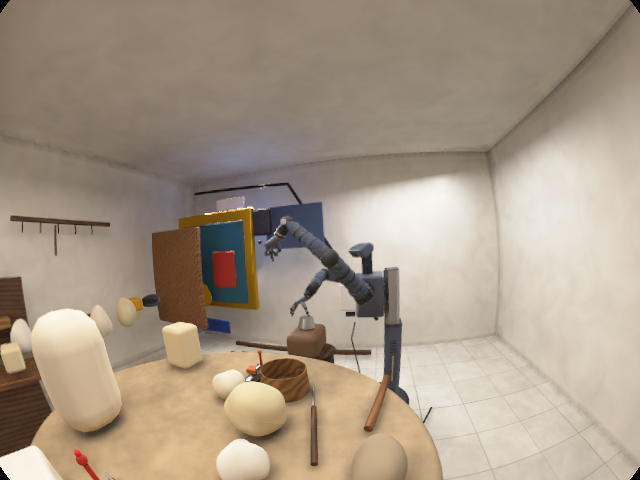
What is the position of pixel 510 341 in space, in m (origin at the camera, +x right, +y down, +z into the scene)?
(2.435, 1.297, 2.131)

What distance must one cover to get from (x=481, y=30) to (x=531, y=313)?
2.651 meters

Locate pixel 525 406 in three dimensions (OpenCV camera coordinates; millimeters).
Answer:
(1712, 1387, 1070)

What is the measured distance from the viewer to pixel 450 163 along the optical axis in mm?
2779

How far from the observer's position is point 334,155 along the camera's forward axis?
3020 millimetres

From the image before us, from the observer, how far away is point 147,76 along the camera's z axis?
1.019m

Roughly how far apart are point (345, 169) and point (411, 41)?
7.049 feet

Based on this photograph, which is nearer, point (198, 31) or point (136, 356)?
point (198, 31)

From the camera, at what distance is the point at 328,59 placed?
1221 millimetres

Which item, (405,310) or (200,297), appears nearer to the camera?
(200,297)

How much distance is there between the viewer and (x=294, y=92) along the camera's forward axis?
158.3cm

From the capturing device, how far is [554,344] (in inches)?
50.13

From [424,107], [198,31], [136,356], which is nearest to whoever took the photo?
[198,31]

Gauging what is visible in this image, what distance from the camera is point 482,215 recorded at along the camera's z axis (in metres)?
2.669

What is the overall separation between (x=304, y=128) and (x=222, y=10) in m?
1.540

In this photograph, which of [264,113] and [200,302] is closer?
[264,113]

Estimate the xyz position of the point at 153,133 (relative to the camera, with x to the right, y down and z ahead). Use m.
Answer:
(-1.651, -1.056, 1.771)

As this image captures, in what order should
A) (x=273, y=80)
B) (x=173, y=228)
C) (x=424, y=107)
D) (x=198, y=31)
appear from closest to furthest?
(x=198, y=31), (x=273, y=80), (x=424, y=107), (x=173, y=228)

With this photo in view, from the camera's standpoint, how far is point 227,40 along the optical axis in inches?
36.97

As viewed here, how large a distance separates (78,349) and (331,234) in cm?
292.9

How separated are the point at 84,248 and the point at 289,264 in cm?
275.3

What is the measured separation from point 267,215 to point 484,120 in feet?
8.789

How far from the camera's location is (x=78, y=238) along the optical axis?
165.9 centimetres
